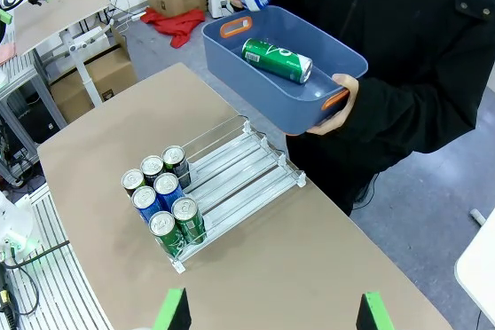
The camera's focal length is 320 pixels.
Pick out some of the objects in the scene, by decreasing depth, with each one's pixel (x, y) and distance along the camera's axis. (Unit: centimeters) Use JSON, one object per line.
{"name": "red cloth", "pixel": [180, 27], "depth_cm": 249.9}
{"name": "brown cardboard box", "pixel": [112, 72], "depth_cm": 176.3}
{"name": "white wire rack", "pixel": [235, 172], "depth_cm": 80.8}
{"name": "black soda can", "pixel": [174, 160], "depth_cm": 68.0}
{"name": "blue soda can", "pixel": [168, 189], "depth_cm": 62.2}
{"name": "blue soda can", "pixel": [144, 199], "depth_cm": 61.0}
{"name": "green soda can", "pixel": [186, 214], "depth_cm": 59.9}
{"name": "green soda can", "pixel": [162, 224], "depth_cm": 58.5}
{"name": "green soda can", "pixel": [282, 62], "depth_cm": 57.3}

